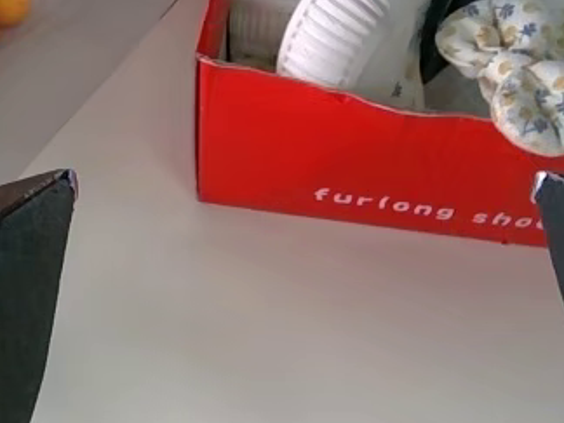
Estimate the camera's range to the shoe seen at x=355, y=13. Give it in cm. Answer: 22 centimetres
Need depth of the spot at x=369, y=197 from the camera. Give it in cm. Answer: 26 centimetres
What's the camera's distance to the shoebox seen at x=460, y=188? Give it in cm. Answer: 25 centimetres
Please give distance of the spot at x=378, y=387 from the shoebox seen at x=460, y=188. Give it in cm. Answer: 8 centimetres
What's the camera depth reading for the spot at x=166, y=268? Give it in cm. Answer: 27 centimetres
